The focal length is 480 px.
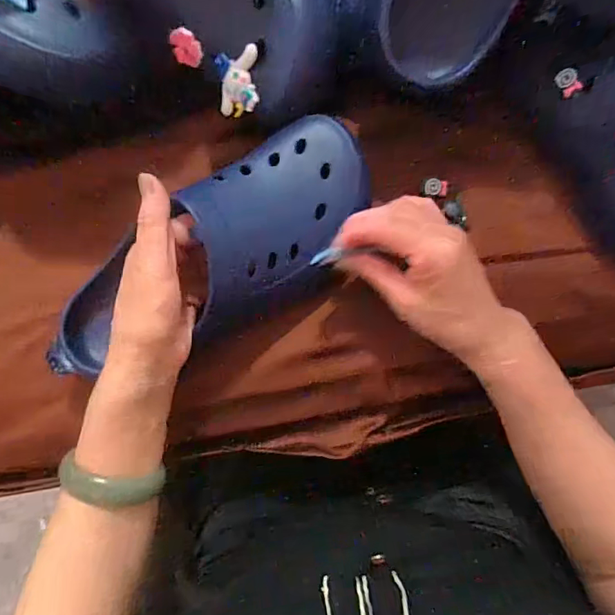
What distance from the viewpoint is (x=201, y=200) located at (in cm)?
31.2

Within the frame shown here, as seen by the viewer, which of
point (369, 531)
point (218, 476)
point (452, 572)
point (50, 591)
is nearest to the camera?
point (50, 591)

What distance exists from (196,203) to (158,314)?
0.08 metres

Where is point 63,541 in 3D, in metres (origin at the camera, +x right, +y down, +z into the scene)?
(-0.153, 0.147, 0.303)

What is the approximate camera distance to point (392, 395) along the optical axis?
37.2cm

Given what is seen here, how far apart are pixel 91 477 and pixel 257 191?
0.22 m

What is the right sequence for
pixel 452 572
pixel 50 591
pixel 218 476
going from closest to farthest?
pixel 50 591 < pixel 452 572 < pixel 218 476

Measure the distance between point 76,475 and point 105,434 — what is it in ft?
0.11

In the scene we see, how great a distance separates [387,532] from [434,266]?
0.23 meters

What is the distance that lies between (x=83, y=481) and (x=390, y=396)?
22.1cm

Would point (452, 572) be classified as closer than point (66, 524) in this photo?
No

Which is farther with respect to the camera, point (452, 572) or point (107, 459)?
point (452, 572)

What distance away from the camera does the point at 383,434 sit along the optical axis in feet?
1.25

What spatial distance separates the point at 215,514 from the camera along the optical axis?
0.45m

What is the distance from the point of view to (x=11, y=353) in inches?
16.44

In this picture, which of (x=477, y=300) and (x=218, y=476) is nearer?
(x=477, y=300)

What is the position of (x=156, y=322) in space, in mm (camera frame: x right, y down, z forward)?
(-91, 9, 291)

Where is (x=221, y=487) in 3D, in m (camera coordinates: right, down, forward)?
(-0.081, 0.170, 0.457)

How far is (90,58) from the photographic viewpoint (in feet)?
1.07

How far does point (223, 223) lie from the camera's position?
32.0cm

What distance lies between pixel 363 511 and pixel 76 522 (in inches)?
8.61

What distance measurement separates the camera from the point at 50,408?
42.3cm

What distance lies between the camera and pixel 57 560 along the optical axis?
0.30 m
